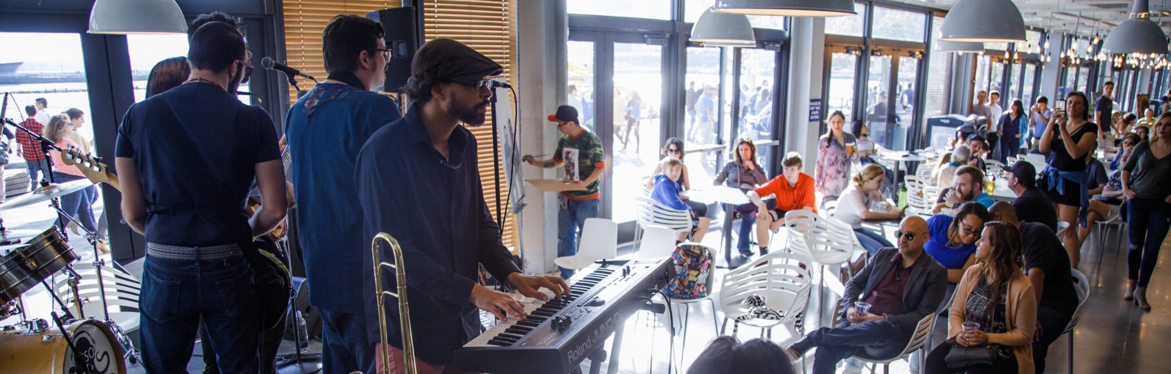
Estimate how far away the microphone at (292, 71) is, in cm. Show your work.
Edge pixels: (263, 57), (318, 81)
Actual span parallel to the image plane ≈ 20.9 cm
Span in pixels = √((318 - 263)² + (81 - 57)²) = 60 px
Focal length ≈ 700 px
Depth = focal length × actual span / span in pixels = 700 × 20.9 / 60 = 243.8 cm
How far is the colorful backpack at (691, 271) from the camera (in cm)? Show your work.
Edge pixels: (688, 243), (688, 299)
Actual span parallel to the image plane ≈ 34.8 cm
Span in pixels = 299 - 243 = 56 px
Depth = focal length × actual span / span in pixels = 700 × 34.8 / 56 = 435.0 cm
